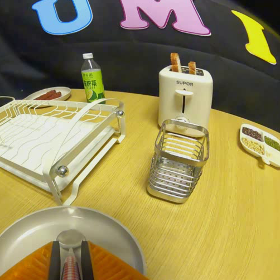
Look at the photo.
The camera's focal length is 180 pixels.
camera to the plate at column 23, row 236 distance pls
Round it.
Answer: 16cm
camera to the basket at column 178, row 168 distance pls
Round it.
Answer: 24cm
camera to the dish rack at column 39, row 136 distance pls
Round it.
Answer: 41cm
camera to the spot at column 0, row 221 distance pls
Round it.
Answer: 20cm
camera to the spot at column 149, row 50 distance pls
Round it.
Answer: 66cm
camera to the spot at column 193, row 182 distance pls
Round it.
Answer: 24cm
